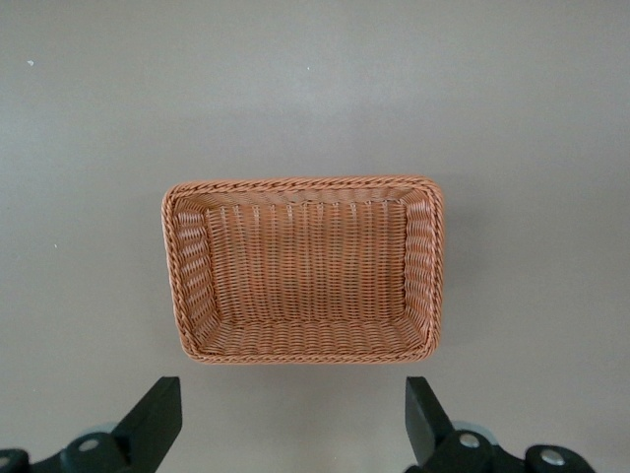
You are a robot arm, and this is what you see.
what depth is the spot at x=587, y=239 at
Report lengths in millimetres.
510 millimetres
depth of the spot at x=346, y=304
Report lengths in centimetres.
54.2 centimetres
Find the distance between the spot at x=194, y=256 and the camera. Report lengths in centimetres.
50.8 centimetres
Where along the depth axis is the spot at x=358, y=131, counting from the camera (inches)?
19.3 inches
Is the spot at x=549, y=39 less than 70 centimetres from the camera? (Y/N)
Y
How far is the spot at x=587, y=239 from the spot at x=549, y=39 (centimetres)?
26.1 centimetres
